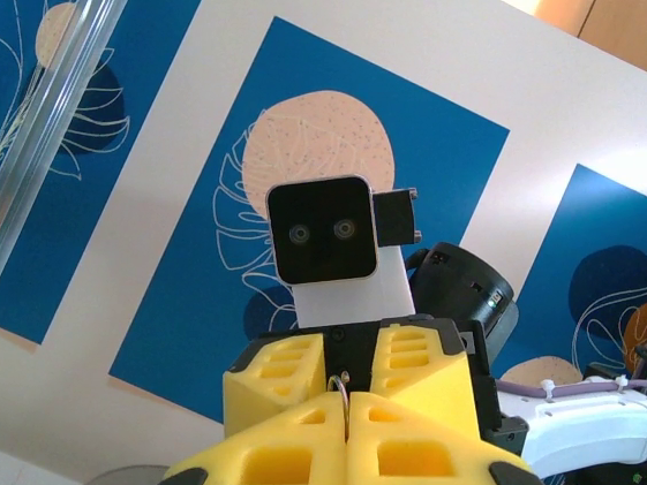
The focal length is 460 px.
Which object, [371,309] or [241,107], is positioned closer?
[371,309]

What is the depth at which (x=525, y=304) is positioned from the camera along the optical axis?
0.719m

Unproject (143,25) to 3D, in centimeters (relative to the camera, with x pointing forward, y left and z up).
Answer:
(70.7, 27.6, 33.3)

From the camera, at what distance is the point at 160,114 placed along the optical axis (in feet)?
2.326

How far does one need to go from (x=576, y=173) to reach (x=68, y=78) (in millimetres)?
801

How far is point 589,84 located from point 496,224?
0.917ft

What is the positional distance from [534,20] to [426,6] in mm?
180

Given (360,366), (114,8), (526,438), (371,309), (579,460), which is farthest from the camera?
(114,8)

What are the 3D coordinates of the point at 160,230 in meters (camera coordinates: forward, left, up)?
(0.710, 0.251, 0.018)

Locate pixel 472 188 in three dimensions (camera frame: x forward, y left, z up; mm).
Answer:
(718, -238, 87)

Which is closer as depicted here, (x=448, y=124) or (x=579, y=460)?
(x=579, y=460)

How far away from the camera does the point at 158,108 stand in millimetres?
709

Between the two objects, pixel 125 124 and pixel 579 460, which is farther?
pixel 125 124

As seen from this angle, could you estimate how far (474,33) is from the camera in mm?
721

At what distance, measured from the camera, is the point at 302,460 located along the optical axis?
71 millimetres

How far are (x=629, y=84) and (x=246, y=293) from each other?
711mm

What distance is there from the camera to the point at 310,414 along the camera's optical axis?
0.081m

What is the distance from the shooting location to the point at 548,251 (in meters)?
0.719

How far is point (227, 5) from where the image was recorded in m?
0.711

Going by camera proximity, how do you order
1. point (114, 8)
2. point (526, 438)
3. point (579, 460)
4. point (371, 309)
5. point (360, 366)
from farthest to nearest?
point (114, 8) > point (579, 460) > point (526, 438) > point (371, 309) > point (360, 366)

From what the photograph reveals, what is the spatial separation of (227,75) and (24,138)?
309 mm

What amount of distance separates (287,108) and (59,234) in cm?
40.1

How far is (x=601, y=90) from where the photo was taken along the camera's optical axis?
2.377ft
